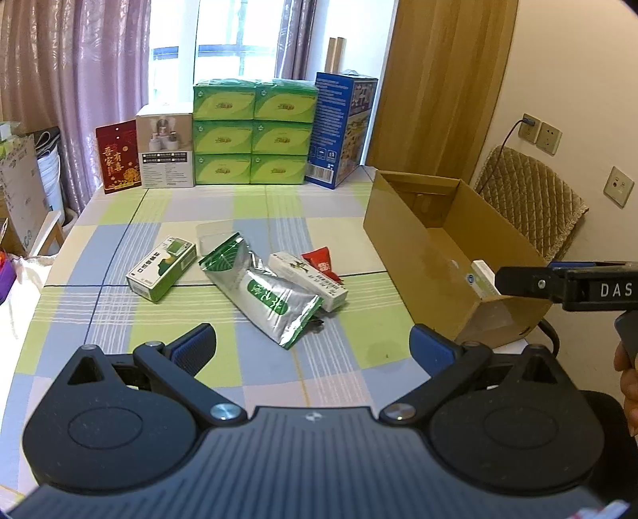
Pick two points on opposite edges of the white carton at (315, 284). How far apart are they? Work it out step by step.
True size ~ 13.2 cm
Edge pixels: (272, 253), (343, 304)
Apparent size = sqrt((343 - 272)**2 + (304 - 253)**2) = 87 px
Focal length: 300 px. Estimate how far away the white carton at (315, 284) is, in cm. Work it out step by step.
Distance from the camera = focal length * true size / apparent size = 300 * 13.2 / 87 = 45.5 cm
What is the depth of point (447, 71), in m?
0.74
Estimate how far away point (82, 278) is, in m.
0.38
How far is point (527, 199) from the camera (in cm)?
75.7
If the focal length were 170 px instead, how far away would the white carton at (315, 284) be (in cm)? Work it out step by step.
Distance from the camera = focal length * true size / apparent size = 170 * 13.2 / 87 = 25.8 cm
